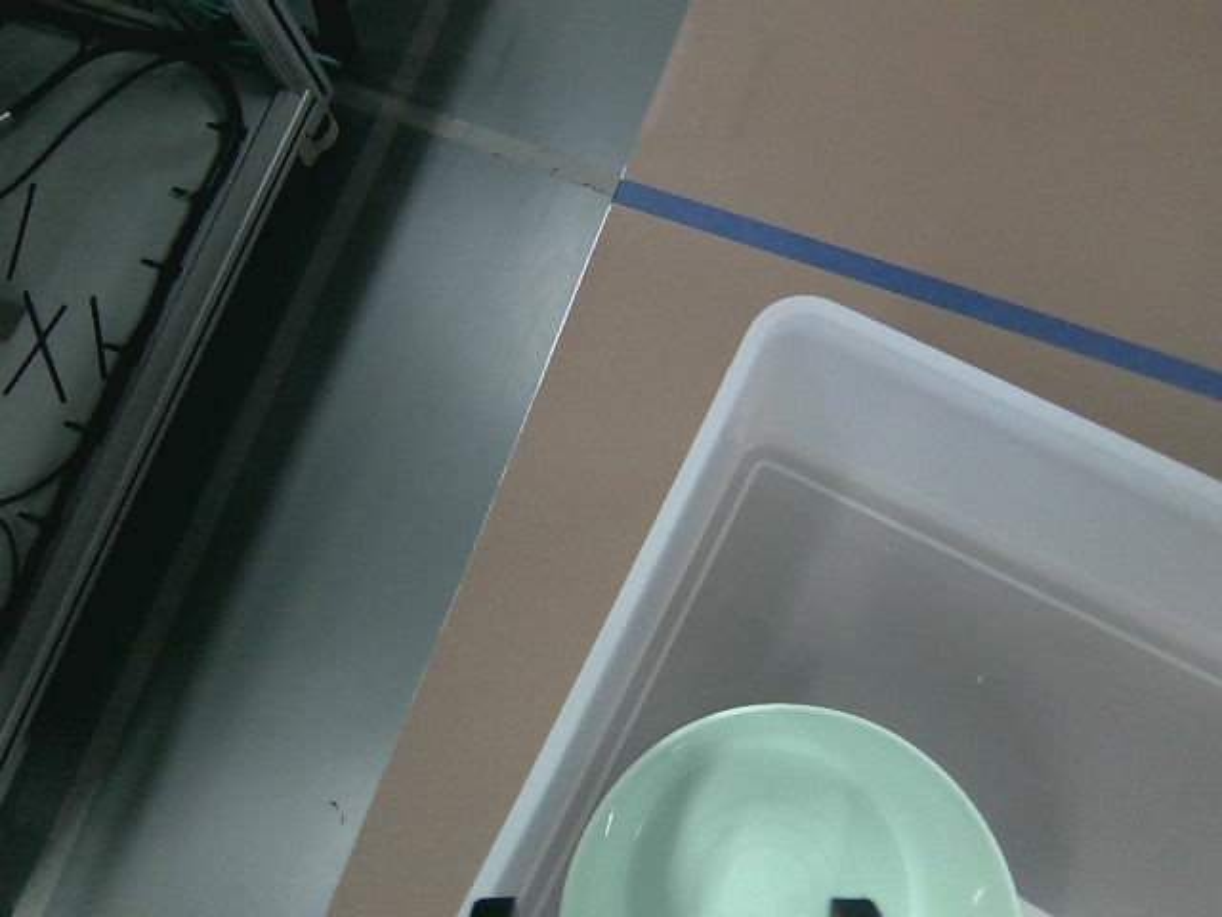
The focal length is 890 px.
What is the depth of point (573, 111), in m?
1.09
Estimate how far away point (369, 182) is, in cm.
108.8
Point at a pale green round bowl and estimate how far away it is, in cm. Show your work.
Location: (774, 810)
Opposite edges: (596, 810), (976, 810)
Size in pixels = 976 - 596 = 380 px
True size ≈ 11.1 cm
Distance = focal length * true size / size in pixels = 890 * 11.1 / 380 = 26.0 cm
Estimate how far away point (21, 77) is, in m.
1.12
